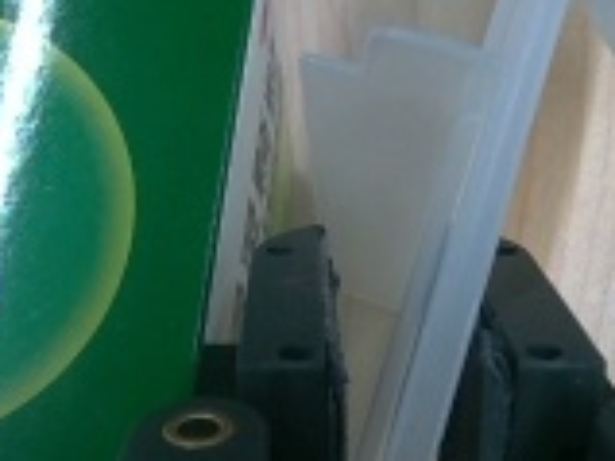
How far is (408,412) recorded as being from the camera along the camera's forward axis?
8.5cm

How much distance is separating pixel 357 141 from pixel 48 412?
0.061 m

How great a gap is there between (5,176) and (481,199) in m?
0.055

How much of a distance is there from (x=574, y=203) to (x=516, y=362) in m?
0.107

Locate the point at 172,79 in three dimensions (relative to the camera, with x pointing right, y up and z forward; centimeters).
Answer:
(-1.6, 1.8, 10.4)

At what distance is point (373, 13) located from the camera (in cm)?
19.5

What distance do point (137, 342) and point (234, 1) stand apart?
44 millimetres

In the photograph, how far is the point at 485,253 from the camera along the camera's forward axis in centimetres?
8.8

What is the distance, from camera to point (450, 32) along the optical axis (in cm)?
19.2

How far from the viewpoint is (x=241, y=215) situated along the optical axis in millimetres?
101

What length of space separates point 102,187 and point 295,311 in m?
0.029

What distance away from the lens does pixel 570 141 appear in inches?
7.20

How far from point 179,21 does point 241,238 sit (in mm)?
28

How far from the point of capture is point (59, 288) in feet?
0.316

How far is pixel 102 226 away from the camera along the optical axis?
9.9 cm

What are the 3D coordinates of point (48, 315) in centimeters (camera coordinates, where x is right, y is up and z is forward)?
(-2.9, -1.0, 9.6)

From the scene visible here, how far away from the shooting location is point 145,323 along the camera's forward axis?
9.5cm

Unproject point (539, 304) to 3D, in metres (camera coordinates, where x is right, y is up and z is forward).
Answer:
(0.025, -0.008, 0.090)
